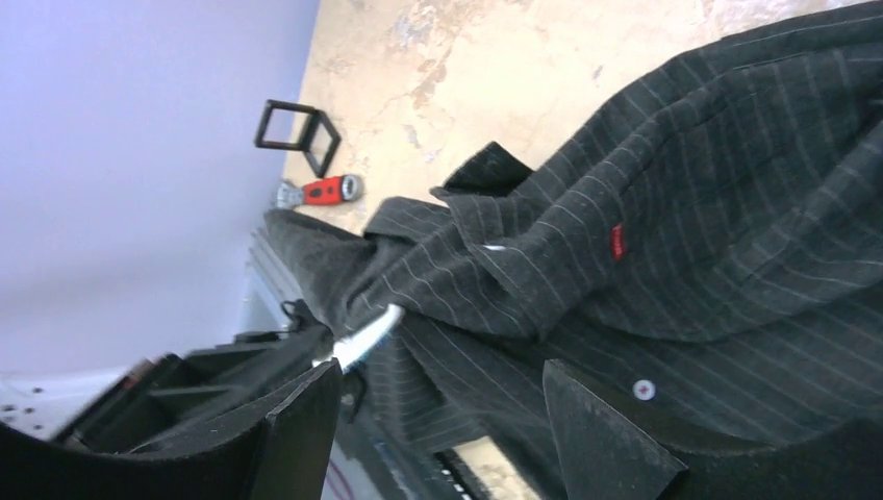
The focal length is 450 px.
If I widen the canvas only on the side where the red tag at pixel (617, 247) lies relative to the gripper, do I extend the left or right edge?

right

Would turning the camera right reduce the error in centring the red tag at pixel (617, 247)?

yes

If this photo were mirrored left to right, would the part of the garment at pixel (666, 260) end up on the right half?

no

